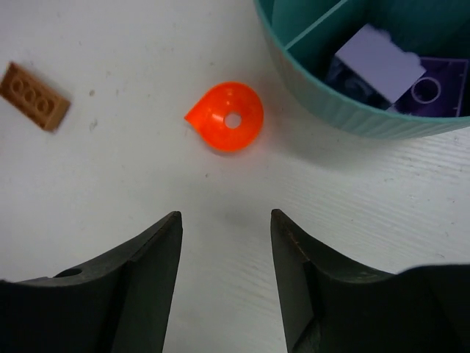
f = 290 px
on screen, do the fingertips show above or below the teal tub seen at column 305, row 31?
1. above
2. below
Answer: 2
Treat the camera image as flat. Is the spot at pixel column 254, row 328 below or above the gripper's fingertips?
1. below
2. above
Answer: 1
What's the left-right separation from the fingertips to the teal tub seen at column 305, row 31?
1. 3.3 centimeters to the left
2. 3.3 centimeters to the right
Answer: 2
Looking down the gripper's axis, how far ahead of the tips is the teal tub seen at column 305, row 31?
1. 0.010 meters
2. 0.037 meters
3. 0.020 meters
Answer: 2
